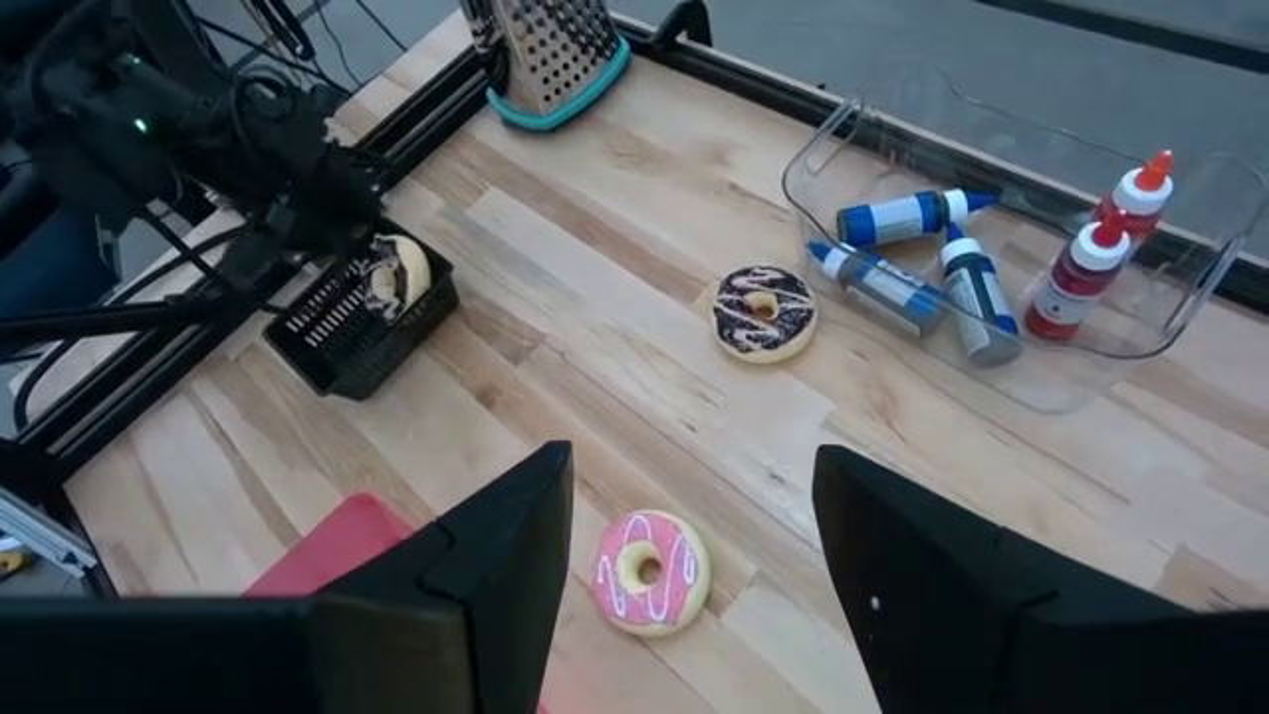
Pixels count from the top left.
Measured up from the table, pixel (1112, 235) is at 10.1 cm.
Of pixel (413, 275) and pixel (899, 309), pixel (899, 309) is lower.
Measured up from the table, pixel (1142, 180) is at 9.9 cm.
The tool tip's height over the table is 36.1 cm.
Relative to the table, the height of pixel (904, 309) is 3.4 cm.
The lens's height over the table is 46.5 cm.
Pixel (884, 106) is 4.7 cm above the table.
